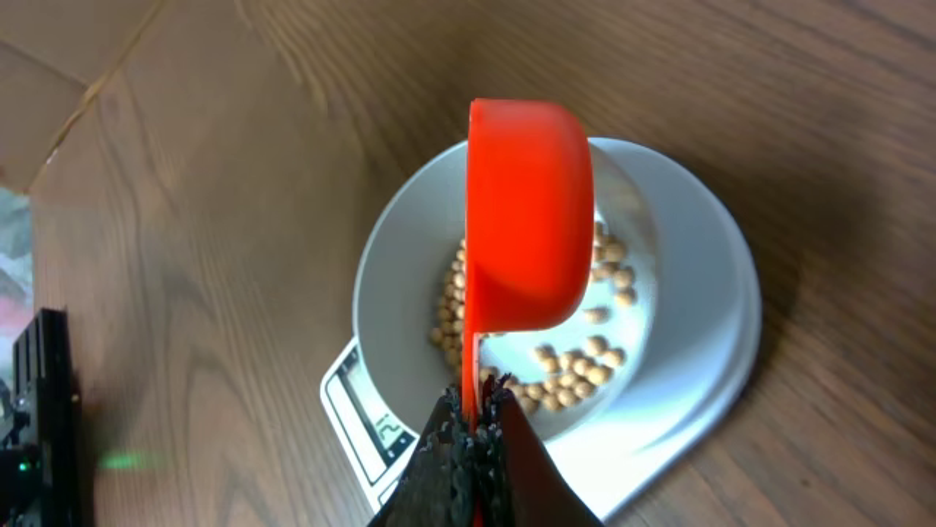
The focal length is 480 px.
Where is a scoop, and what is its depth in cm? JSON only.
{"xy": [531, 188], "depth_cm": 10.1}
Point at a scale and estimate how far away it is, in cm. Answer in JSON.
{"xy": [635, 438], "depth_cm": 17.2}
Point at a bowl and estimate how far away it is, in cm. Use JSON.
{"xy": [417, 233], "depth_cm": 21.3}
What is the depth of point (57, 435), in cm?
42.9
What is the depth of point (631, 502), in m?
0.198
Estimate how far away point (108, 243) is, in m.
0.538
